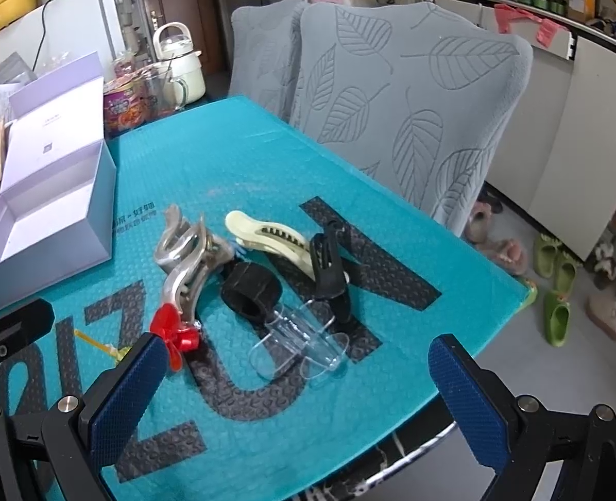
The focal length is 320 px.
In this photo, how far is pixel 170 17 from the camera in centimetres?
274.6

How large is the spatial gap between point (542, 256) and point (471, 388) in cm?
148.8

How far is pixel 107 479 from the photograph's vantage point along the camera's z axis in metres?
0.143

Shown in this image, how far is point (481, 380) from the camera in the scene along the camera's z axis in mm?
76

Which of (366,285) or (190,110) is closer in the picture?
(366,285)

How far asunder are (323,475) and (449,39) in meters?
0.506

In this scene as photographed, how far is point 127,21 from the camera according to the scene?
4.155 feet

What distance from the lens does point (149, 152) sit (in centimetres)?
44.9

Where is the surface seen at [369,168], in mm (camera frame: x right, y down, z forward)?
(96, -127, 480)

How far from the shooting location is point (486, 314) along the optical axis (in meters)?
0.207

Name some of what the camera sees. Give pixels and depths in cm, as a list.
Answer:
- black clip [331, 274]: 22.2 cm

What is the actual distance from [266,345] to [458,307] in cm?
14.5

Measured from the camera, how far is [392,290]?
240 millimetres

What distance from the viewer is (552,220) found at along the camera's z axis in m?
1.138

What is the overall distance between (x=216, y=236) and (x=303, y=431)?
17.5 centimetres

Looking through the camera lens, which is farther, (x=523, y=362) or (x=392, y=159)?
(x=523, y=362)

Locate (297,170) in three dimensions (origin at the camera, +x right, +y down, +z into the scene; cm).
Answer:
(-1.2, -9.5, 37.0)
